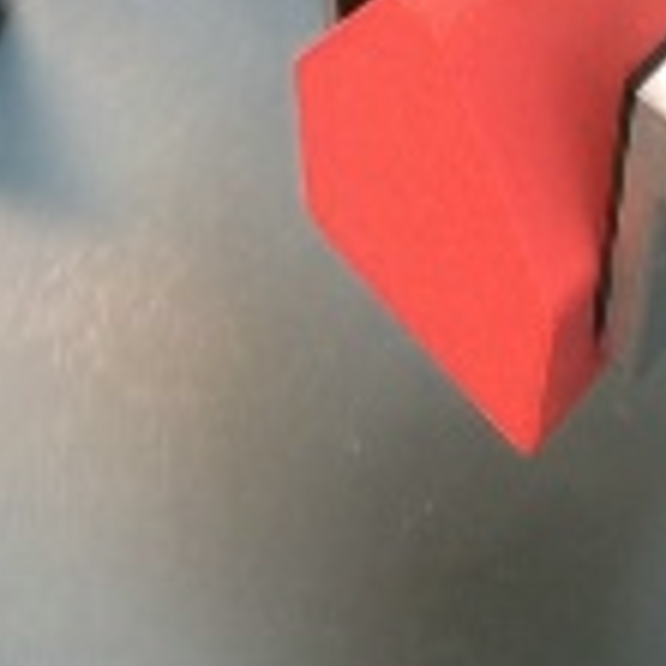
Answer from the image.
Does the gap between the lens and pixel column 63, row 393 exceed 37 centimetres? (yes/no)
no
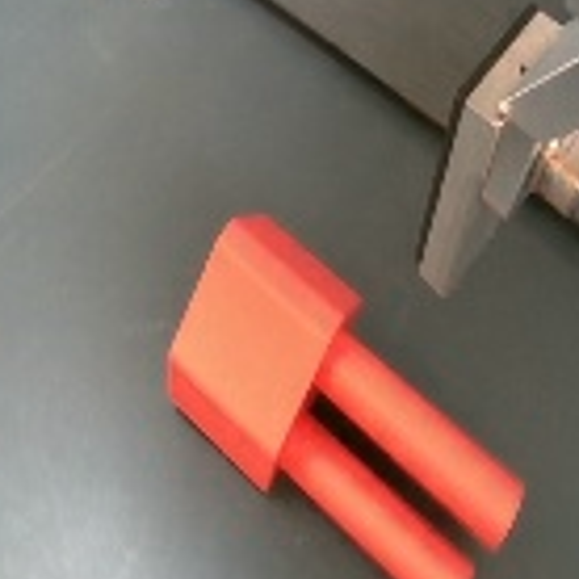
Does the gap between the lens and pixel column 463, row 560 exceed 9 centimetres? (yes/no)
yes
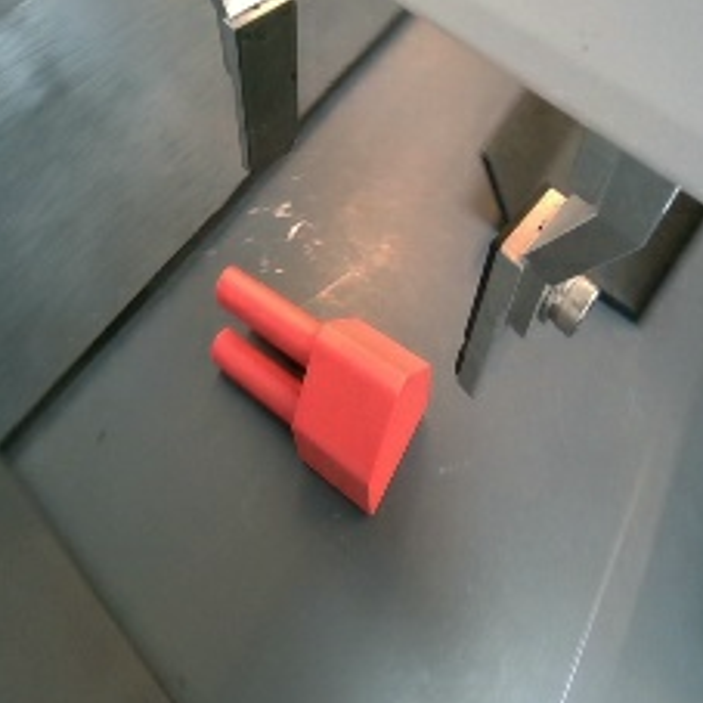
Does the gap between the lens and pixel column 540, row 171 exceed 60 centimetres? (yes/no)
no
